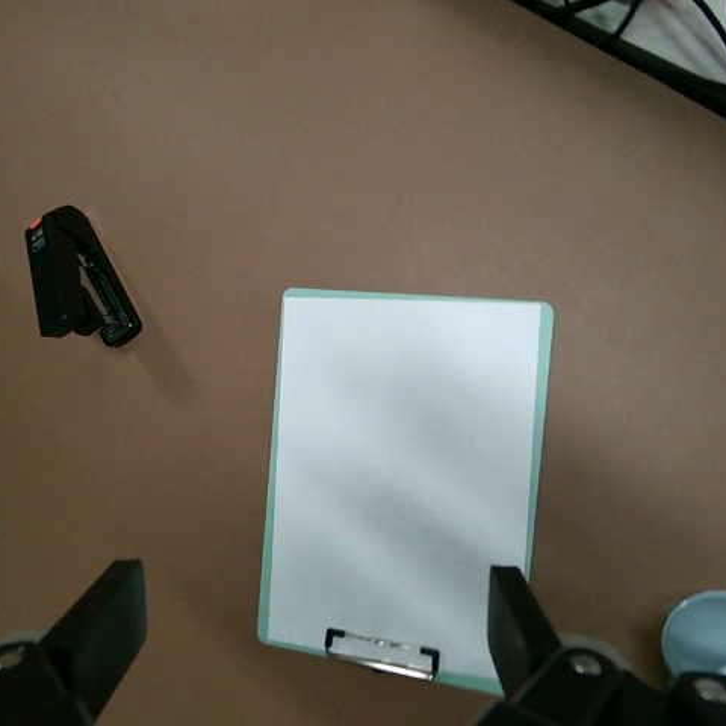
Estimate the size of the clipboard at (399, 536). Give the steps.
Physical size ≈ 30.6 cm
Edges: (388, 671), (419, 295)
Size in the image = √((419 − 388)² + (671 − 295)²) = 377 px
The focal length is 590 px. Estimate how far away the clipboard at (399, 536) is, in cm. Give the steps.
Depth = focal length × physical size / size in the image = 590 × 30.6 / 377 = 47.9 cm
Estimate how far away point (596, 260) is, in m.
0.44
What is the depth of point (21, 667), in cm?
10.4
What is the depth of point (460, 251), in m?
0.47
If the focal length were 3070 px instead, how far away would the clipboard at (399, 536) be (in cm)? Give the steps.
Depth = focal length × physical size / size in the image = 3070 × 30.6 / 377 = 249.2 cm
